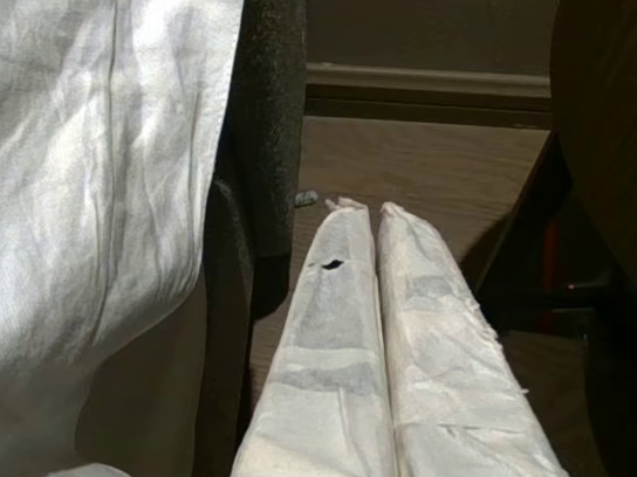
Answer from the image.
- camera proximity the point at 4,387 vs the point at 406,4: the point at 4,387
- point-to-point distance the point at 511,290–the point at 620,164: 471 millimeters
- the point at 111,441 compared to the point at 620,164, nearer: the point at 111,441
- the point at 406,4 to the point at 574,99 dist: 443 millimeters
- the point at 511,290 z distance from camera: 791 millimeters
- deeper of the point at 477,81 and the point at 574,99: the point at 477,81
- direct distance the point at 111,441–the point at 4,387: 114 millimeters
